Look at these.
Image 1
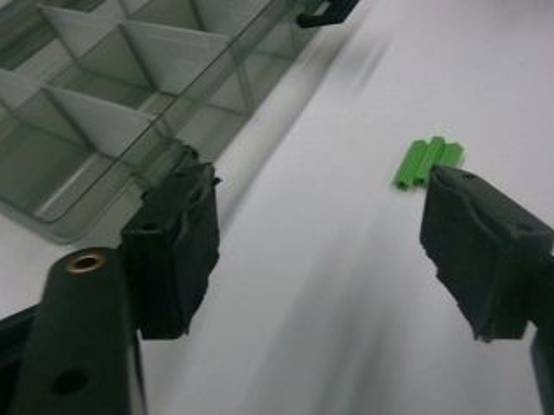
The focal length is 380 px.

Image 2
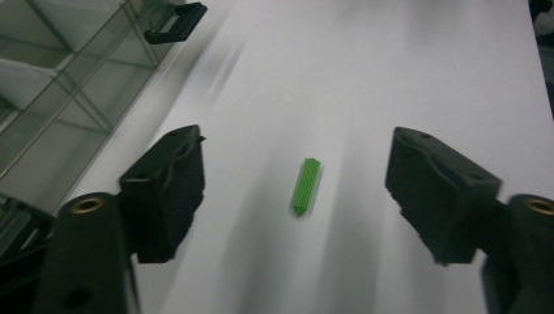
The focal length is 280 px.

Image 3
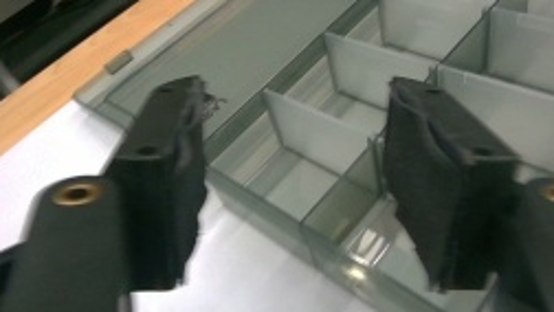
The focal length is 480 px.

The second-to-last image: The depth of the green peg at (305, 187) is 12cm.
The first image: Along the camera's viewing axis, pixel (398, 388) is 11cm out.
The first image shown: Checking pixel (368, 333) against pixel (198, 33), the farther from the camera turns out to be pixel (198, 33).
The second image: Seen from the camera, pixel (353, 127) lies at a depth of 14cm.
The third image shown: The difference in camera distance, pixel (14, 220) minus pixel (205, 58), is -5cm.
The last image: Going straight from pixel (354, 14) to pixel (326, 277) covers 14cm.
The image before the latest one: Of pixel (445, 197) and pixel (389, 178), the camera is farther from pixel (389, 178).
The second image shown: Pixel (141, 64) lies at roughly 15cm from the camera.
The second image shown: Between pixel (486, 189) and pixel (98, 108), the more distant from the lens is pixel (98, 108).
